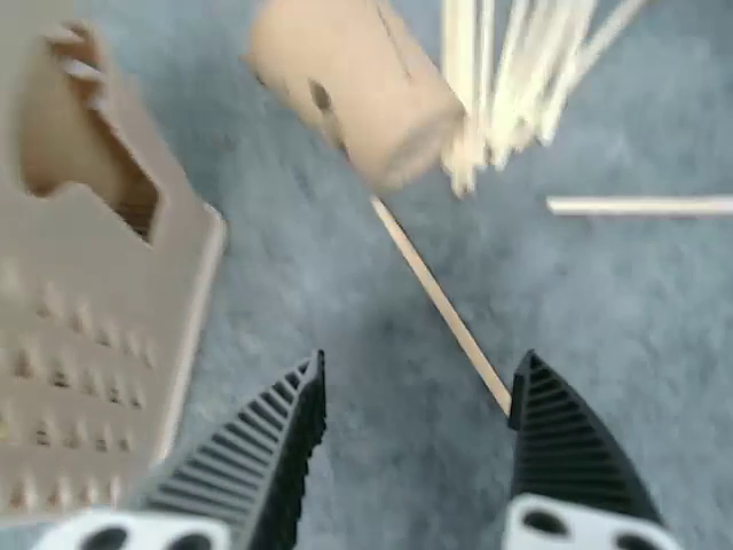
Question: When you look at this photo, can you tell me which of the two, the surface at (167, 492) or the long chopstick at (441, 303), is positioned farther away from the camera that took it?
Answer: It's the long chopstick at (441, 303).

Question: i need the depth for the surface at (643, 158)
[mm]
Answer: Around 228 millimeters.

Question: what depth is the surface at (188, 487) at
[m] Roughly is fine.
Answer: I'd estimate 0.08 meters.

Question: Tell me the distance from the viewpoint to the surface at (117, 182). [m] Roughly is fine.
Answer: 0.16 meters, roughly.

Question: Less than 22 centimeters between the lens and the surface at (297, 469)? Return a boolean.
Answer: true

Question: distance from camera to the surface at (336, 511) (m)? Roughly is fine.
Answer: The camera is 0.19 meters from the surface at (336, 511).

